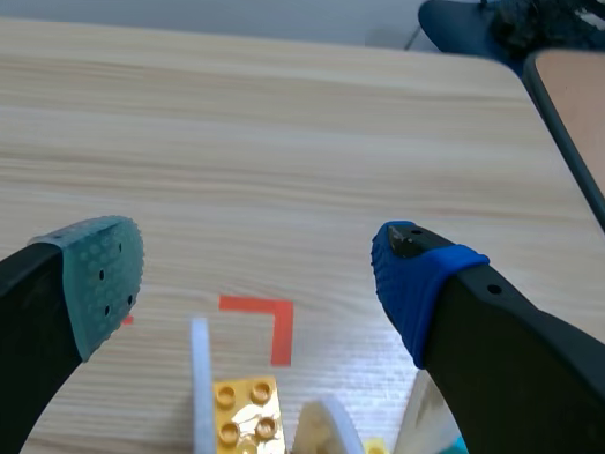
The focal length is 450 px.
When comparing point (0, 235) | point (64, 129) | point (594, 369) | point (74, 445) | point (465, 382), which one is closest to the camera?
point (594, 369)

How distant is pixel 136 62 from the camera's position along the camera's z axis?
0.417 meters

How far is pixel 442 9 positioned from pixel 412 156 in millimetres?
1119

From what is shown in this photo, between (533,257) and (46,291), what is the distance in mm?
297

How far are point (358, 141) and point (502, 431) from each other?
303 mm

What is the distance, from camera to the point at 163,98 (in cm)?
38.3

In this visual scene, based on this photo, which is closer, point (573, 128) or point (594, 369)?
point (594, 369)

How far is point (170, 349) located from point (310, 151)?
7.30 inches

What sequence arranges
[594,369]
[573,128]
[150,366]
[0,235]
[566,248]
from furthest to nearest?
1. [573,128]
2. [566,248]
3. [0,235]
4. [150,366]
5. [594,369]

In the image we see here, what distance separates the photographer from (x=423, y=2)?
1.299 metres

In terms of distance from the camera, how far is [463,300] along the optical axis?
3.71 inches

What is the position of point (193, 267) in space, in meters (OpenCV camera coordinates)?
(-0.066, 0.025, 0.274)

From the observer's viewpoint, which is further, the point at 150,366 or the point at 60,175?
the point at 60,175

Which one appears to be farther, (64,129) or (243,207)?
(64,129)

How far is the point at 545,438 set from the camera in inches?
2.90

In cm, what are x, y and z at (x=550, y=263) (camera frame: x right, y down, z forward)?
(16.6, 2.5, 30.2)

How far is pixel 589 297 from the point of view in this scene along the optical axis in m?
0.287

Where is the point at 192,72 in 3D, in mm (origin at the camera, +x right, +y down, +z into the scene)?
(-102, -143, 414)

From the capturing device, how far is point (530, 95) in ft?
1.485

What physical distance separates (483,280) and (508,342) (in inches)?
0.66

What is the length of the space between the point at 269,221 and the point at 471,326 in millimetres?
221

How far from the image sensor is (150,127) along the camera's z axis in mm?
357

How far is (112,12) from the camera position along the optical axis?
3.492 ft
